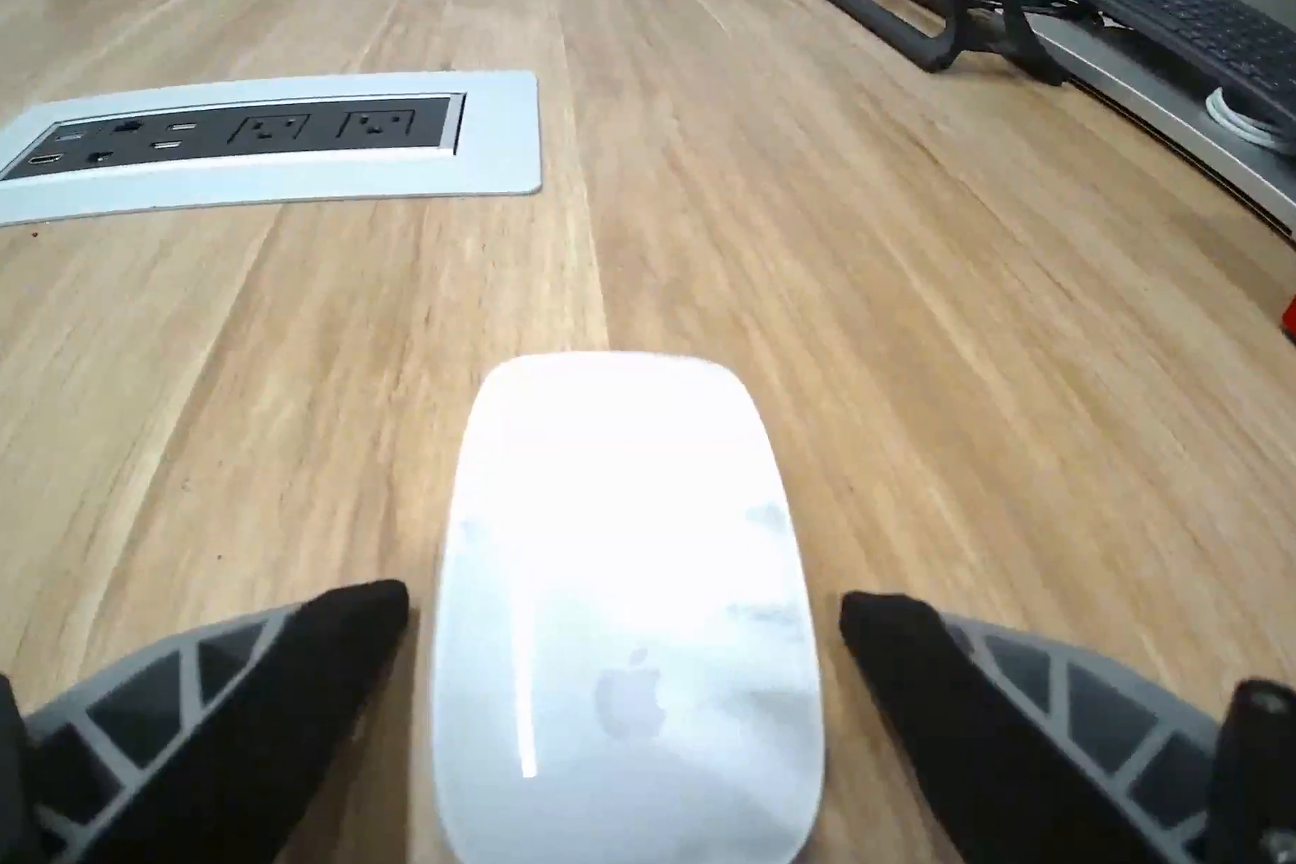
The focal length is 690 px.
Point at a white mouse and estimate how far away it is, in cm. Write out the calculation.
Pixel: (627, 629)
Opposite edges: (433, 637), (815, 637)
Apparent span = 815 - 433 = 382 px
True span ≈ 5.8 cm
Distance from the camera = focal length · true span / apparent span = 690 · 5.8 / 382 = 10.5 cm
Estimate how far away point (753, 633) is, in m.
0.101
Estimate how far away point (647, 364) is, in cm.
15.1
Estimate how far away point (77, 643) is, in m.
0.108
